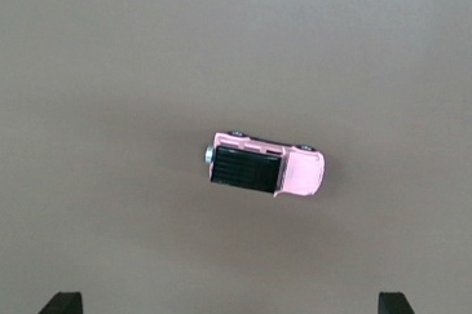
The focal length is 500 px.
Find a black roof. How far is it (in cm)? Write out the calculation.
Position in the image: (238, 168)
Edges: (214, 163), (279, 175)
Span in pixels = √((279 − 214)² + (175 − 163)²) = 66 px
Actual span ≈ 7.0 cm
Depth = focal length × actual span / span in pixels = 500 × 7.0 / 66 = 53.0 cm
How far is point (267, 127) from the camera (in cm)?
57.3
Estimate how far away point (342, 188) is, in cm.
58.3
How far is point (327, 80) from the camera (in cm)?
55.9
